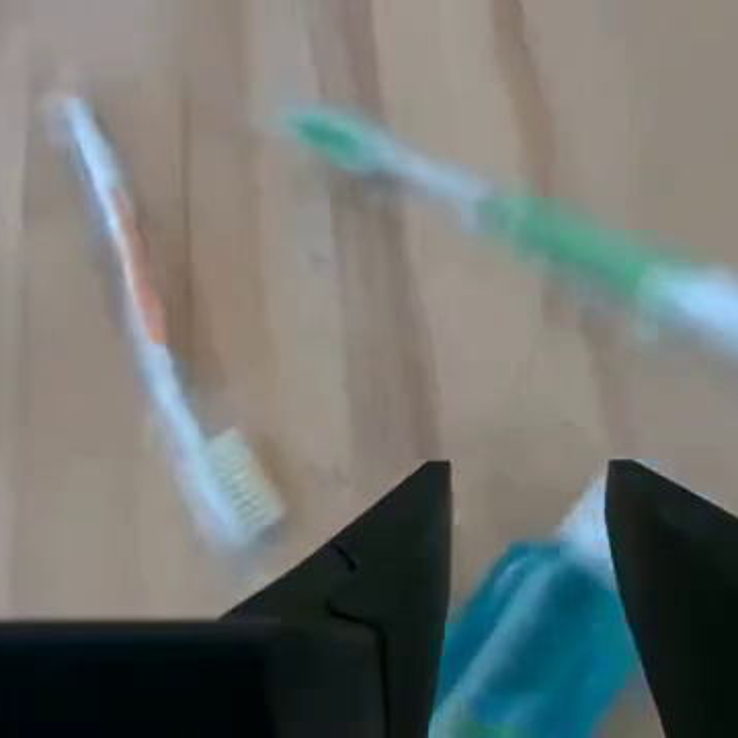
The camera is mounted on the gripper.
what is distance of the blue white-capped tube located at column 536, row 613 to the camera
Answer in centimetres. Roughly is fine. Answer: ~15 cm
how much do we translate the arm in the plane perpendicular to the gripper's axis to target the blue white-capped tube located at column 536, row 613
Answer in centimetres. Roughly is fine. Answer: 1 cm right / 5 cm down
